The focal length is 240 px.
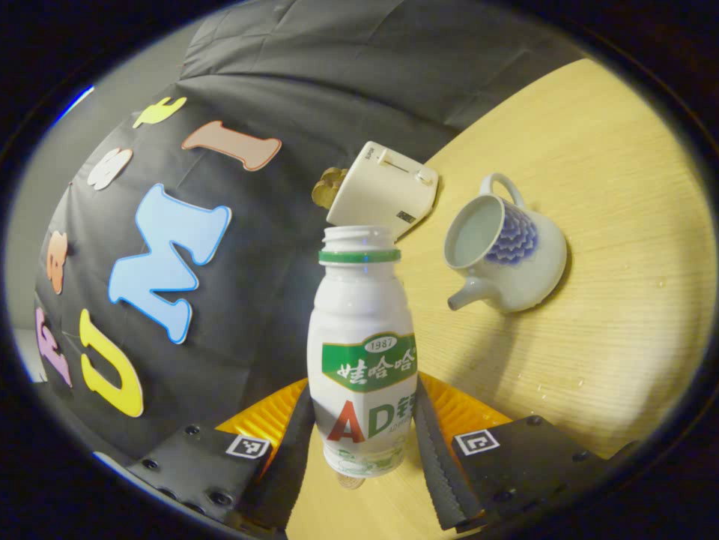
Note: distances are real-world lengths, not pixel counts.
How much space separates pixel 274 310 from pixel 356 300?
469 millimetres

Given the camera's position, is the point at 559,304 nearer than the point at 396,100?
Yes

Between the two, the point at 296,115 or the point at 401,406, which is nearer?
the point at 401,406

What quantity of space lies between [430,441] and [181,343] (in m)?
0.596

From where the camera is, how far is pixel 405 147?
2.244 feet

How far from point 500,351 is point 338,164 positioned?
65.6 centimetres

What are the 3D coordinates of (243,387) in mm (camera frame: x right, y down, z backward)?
(-280, 319, -462)

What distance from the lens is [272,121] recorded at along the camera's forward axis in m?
0.607

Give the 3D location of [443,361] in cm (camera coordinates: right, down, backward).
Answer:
(8.7, 10.6, -21.9)

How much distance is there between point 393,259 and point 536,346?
133mm

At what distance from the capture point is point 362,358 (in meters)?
0.091

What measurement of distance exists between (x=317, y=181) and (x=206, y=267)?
38.3cm

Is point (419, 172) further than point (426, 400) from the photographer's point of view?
Yes

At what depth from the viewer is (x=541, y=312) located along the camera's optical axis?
0.138 m

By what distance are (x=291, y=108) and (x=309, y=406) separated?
35.49 inches

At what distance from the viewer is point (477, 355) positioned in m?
0.181

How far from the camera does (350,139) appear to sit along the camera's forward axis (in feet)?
2.169

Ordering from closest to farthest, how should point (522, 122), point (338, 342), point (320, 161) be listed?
point (338, 342) < point (522, 122) < point (320, 161)

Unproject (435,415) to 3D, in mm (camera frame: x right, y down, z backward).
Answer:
(34, 73, -84)

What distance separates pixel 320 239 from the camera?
0.573 metres

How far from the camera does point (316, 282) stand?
55.2 cm

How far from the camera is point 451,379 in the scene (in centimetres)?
19.2

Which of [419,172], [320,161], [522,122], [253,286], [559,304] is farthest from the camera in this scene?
[320,161]
